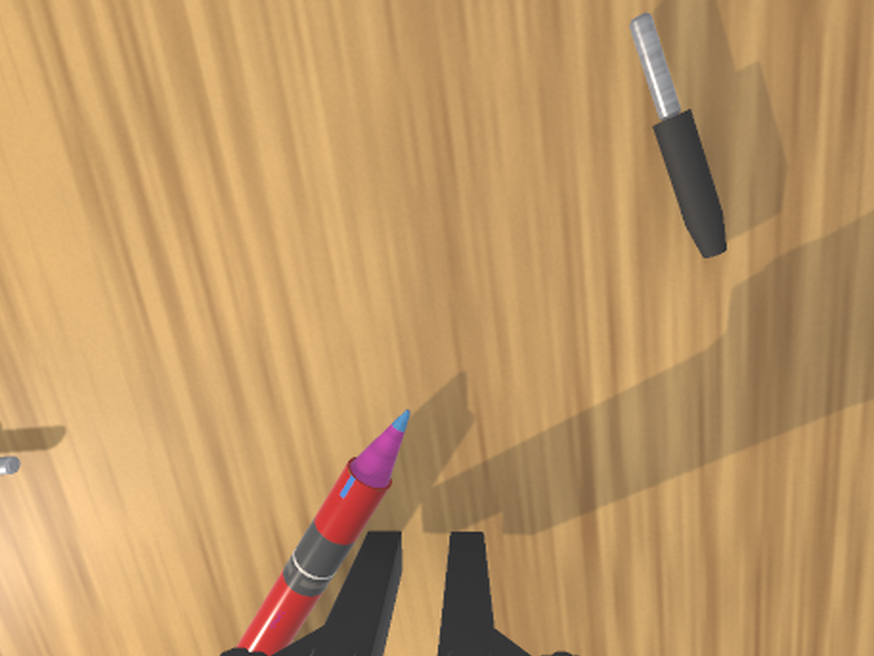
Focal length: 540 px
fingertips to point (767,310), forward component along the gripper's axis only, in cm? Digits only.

0.5

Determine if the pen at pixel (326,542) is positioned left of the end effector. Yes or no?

Yes

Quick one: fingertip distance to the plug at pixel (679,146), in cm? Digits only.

9.9

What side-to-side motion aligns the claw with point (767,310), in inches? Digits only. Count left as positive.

-2.9

